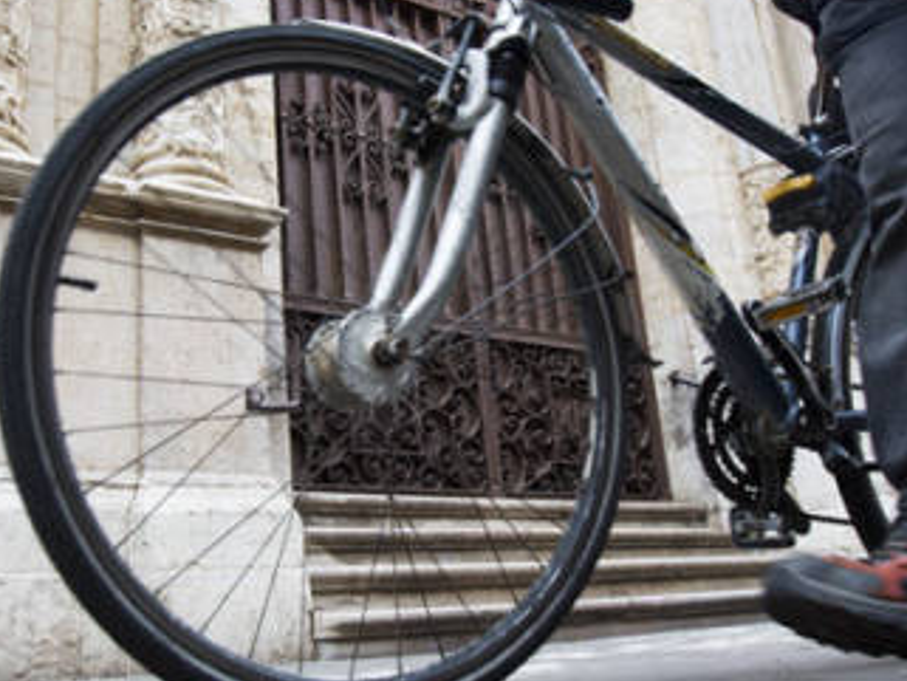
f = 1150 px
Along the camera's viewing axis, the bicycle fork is 1098 mm out.
